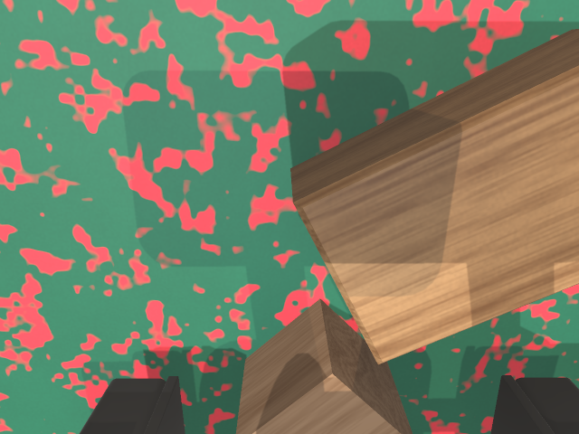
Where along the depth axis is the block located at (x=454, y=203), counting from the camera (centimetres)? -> The depth is 6.8 cm.
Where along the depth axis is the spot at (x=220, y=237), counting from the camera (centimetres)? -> The depth is 9.9 cm.
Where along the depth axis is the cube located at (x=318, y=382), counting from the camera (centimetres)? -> The depth is 8.1 cm.
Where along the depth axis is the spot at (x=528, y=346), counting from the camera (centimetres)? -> The depth is 11.2 cm.
